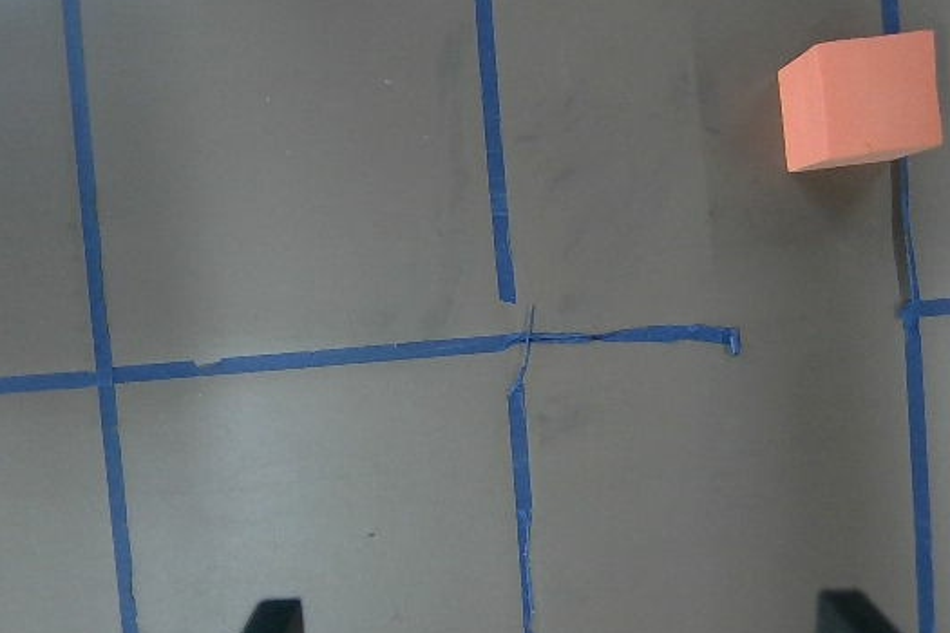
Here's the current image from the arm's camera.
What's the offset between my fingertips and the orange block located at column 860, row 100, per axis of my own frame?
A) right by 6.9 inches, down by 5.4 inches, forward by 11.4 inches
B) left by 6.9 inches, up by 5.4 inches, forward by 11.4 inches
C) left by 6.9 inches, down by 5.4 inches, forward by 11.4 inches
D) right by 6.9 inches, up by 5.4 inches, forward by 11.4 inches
D
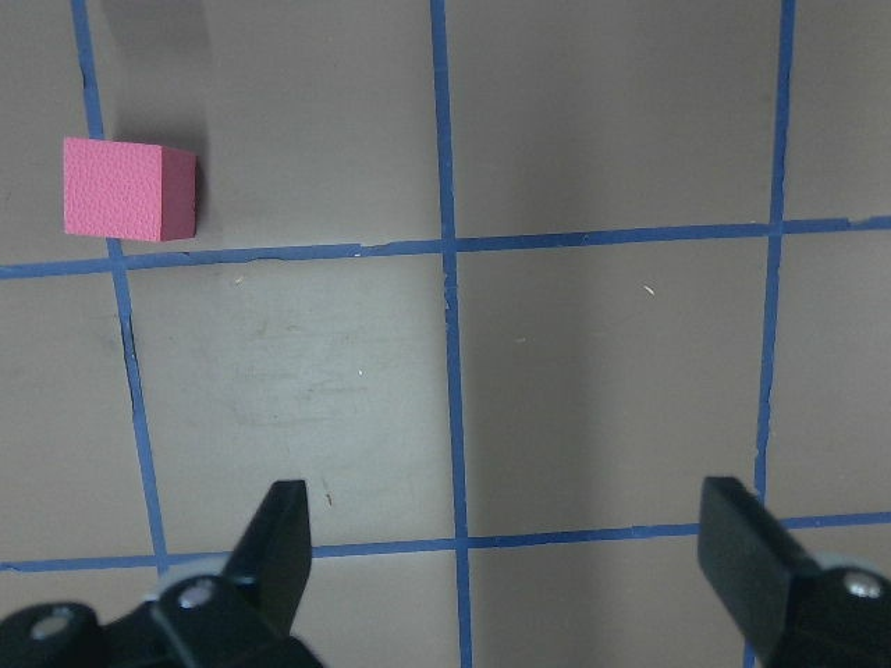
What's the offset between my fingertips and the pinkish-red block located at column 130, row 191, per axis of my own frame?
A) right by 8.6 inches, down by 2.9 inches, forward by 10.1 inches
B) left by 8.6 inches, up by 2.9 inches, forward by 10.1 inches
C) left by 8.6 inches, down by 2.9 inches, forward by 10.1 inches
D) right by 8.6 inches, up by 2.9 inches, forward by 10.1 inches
B
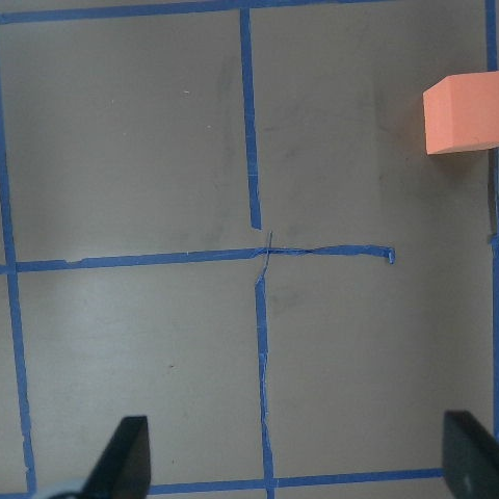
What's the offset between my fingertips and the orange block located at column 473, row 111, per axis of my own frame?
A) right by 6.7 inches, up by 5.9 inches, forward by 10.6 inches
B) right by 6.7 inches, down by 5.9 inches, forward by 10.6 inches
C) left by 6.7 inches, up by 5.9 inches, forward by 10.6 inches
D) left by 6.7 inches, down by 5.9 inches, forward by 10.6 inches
A
